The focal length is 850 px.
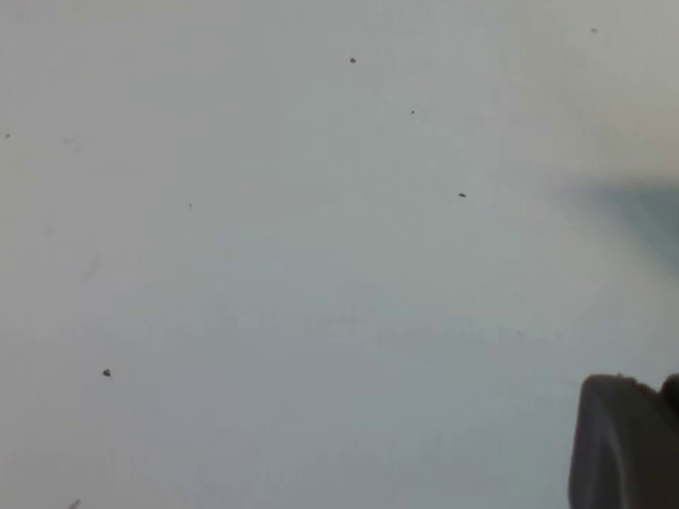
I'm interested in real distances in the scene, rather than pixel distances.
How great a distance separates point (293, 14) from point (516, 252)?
0.687 feet

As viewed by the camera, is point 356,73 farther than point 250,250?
Yes

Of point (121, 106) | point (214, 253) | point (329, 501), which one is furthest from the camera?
point (121, 106)

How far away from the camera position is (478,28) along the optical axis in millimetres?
472

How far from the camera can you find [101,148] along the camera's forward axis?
0.359 metres

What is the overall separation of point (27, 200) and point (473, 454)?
193mm

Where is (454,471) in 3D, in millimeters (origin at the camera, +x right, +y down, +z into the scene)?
(34, 64, 252)

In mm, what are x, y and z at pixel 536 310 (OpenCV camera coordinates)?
(71, 20, 307)

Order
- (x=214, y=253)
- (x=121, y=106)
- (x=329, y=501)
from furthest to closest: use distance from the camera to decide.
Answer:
(x=121, y=106), (x=214, y=253), (x=329, y=501)

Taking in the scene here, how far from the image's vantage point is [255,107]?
1.291ft

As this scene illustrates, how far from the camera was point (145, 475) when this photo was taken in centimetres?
24.1

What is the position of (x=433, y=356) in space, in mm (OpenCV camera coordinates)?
(32, 34, 286)

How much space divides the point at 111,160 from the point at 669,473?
1.004 feet

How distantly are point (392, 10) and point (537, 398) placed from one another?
10.84 inches

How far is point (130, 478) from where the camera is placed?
0.789 feet

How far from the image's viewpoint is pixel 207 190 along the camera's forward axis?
343 millimetres

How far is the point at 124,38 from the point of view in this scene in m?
0.430

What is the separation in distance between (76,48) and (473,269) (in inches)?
9.01

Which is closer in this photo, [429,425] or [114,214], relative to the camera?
[429,425]

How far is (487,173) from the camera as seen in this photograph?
0.369 m

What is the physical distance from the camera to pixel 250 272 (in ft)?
1.015

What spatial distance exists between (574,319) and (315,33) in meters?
0.225

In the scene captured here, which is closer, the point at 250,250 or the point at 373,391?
the point at 373,391
